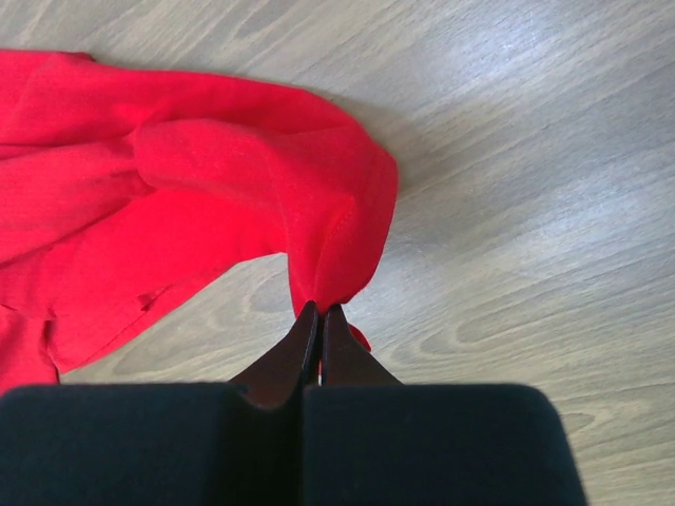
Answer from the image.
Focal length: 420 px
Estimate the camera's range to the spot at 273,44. Its depth is about 22.2 centimetres.
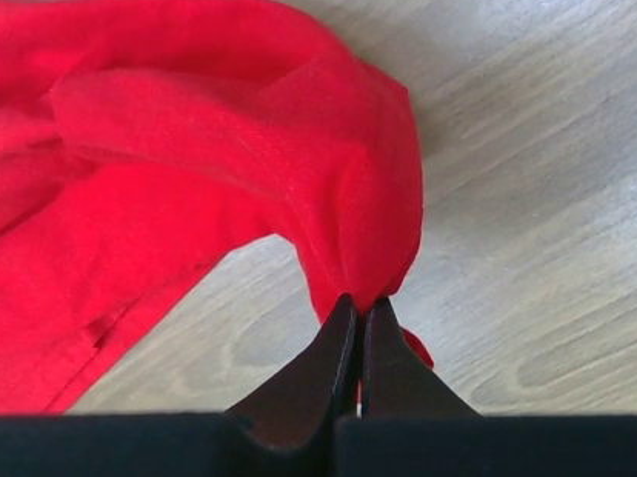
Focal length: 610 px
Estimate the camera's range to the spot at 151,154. Its depth is about 27.2 centimetres.
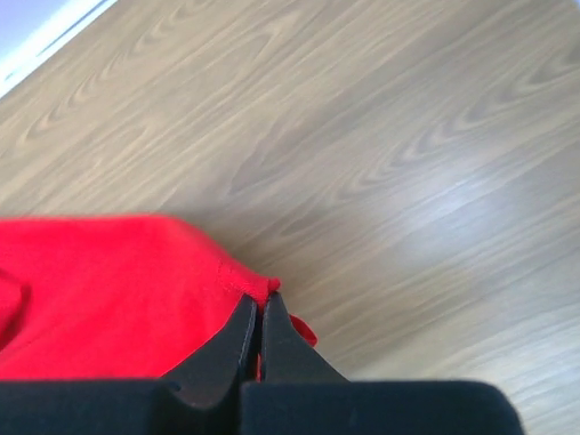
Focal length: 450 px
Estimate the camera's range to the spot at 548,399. Its depth is about 32.4 centimetres.
